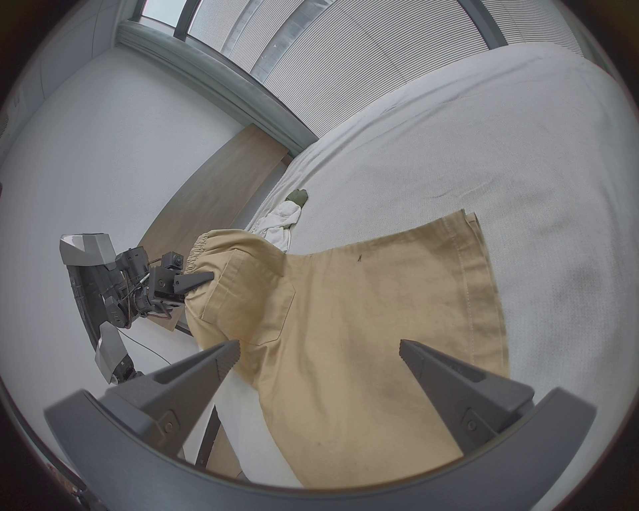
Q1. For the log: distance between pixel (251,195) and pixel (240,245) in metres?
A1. Around 0.966m, point to point.

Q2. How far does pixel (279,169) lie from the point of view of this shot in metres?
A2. Pixel (279,169) sits about 1.305m away.

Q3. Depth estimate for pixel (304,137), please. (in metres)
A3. Its depth is about 1.145m.

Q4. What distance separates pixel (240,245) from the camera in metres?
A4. I'd say 0.250m.

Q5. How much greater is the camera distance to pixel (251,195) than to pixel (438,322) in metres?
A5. That's about 0.954m.

